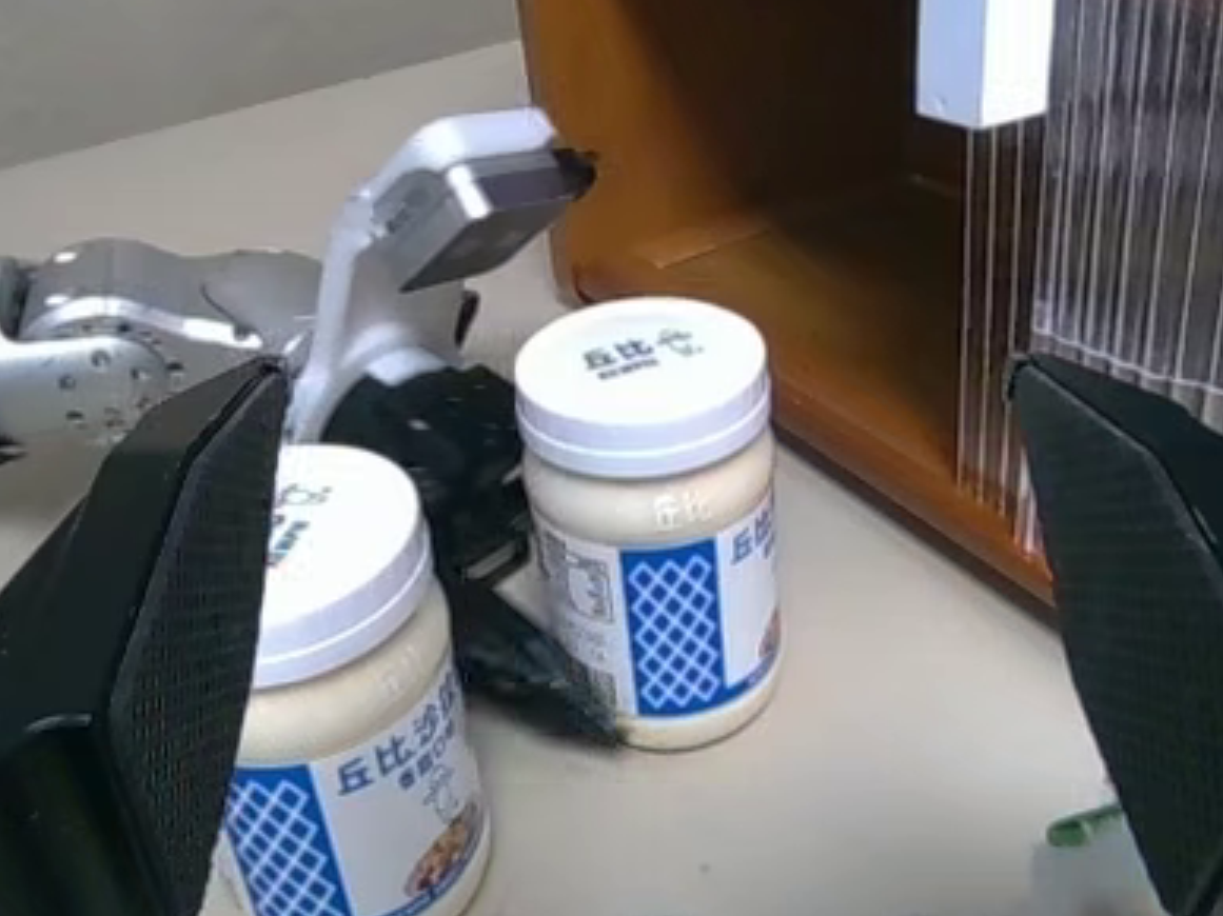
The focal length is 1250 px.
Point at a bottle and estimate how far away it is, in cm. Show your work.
Location: (646, 390)
Edges: (638, 298), (662, 746)
Apparent size = sqrt((662 - 638)^2 + (746 - 298)^2) = 449 px
True size: about 10.2 cm
Depth = focal length * true size / apparent size = 1250 * 10.2 / 449 = 28.4 cm
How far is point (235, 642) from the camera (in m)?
0.092
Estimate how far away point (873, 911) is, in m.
0.244
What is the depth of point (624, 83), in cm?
44.0
